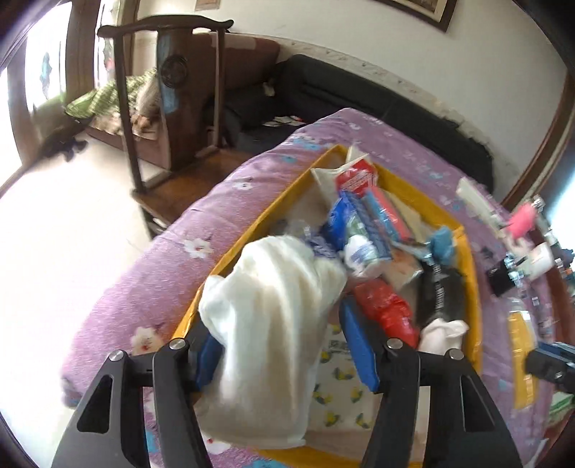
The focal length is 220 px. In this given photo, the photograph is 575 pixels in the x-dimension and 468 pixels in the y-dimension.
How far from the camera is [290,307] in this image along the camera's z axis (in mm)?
97

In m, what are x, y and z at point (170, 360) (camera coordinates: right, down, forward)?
(-0.041, 0.042, 0.063)

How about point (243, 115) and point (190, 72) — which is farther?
point (243, 115)

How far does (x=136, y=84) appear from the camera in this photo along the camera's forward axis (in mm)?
1072

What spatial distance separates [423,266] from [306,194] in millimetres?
153

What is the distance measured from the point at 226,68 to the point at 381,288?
4.585 ft

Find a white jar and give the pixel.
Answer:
(542, 255)

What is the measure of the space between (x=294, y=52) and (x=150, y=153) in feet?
4.468

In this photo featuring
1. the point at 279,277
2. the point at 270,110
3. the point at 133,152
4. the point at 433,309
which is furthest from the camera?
the point at 270,110

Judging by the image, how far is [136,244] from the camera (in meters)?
0.947

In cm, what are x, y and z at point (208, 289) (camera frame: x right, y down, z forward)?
(-3.5, 2.1, 9.4)

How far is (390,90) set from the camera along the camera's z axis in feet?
3.863

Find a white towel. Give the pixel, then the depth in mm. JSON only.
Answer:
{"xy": [272, 324], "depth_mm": 90}

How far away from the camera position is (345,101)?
1269 millimetres

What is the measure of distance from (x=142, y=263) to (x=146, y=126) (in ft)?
4.551

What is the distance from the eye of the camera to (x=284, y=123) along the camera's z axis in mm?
1267

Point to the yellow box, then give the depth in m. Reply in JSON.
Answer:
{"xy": [230, 255], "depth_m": 0.131}

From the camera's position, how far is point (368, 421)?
97 mm

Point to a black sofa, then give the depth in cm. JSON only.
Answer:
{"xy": [359, 90], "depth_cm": 120.8}

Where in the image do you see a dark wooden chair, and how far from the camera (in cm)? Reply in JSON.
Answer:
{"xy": [172, 90], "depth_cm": 47.1}

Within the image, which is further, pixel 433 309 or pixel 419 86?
pixel 419 86

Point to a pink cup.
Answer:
[524,219]

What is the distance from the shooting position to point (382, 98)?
1.186 metres
